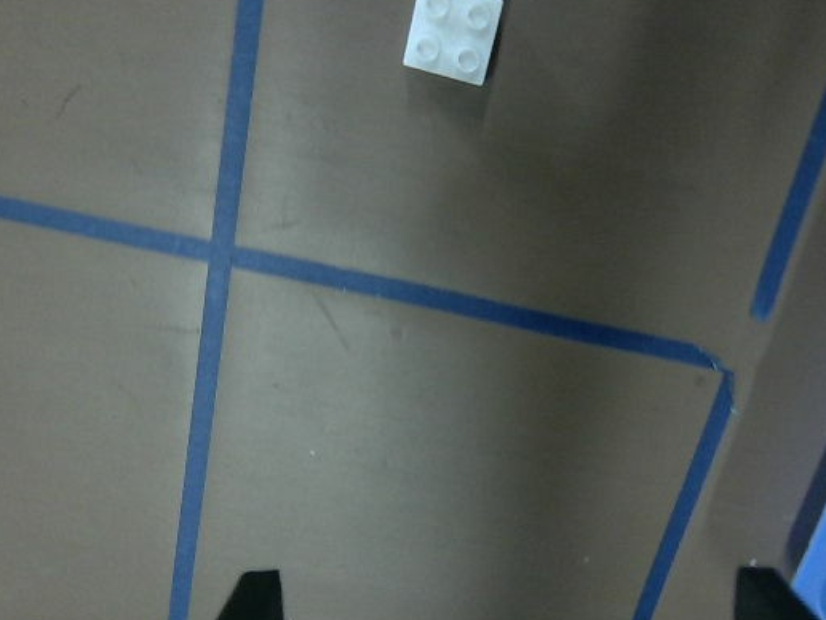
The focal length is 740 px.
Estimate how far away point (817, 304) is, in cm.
33.4
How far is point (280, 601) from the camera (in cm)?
14.2
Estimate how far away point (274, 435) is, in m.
0.36
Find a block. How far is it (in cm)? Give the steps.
Location: (456, 19)
Endpoints: (413, 21), (493, 42)
Apparent span = sqrt((493 - 413)^2 + (42 - 21)^2) = 83 px
Actual span ≈ 3.1 cm
Depth = focal length * actual span / apparent span = 740 * 3.1 / 83 = 27.6 cm
